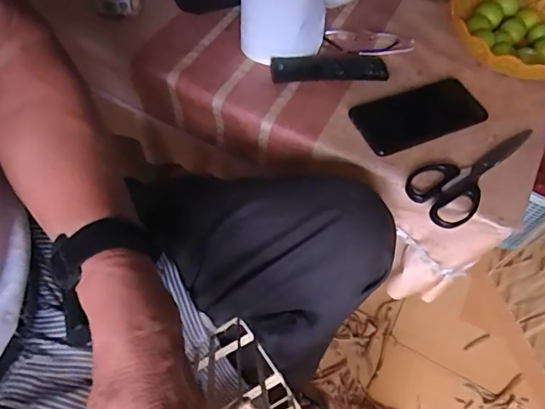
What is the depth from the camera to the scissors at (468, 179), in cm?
54.9
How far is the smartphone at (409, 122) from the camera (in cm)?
57.9
